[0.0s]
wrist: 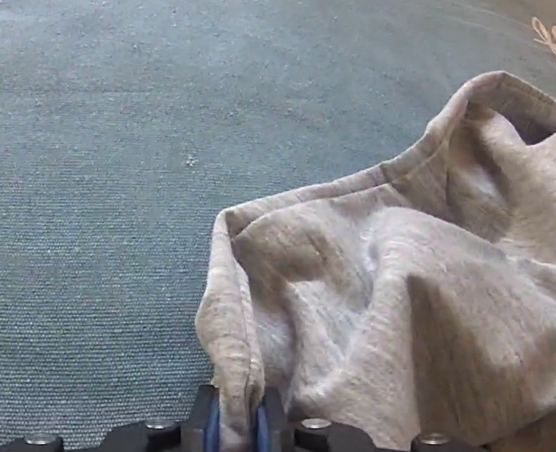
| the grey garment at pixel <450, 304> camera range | 149 millimetres. |
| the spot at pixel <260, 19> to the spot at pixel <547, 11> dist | 359 millimetres. |
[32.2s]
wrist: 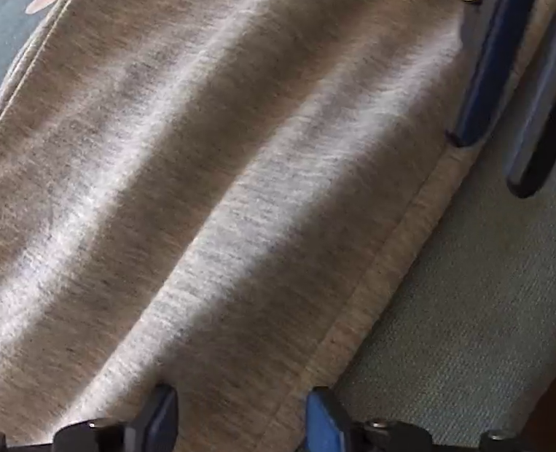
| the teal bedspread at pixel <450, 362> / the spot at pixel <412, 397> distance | 17 millimetres. |
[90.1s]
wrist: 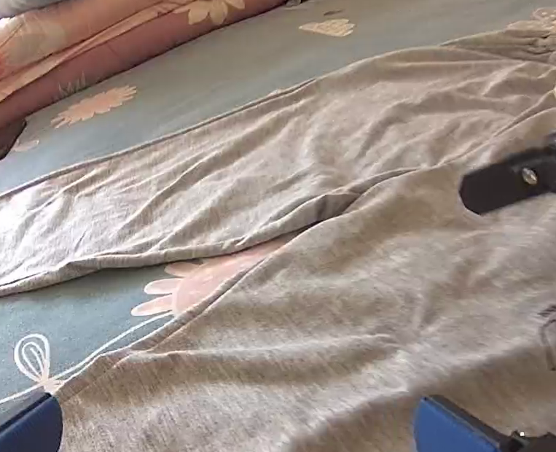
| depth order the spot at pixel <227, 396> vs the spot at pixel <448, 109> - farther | The spot at pixel <448, 109>. |
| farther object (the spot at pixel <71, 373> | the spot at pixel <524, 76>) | The spot at pixel <524, 76>. |
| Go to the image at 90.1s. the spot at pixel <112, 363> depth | 297 millimetres. |
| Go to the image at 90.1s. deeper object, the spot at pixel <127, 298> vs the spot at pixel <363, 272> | The spot at pixel <127, 298>. |
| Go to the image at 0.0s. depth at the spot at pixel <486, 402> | 148 millimetres. |
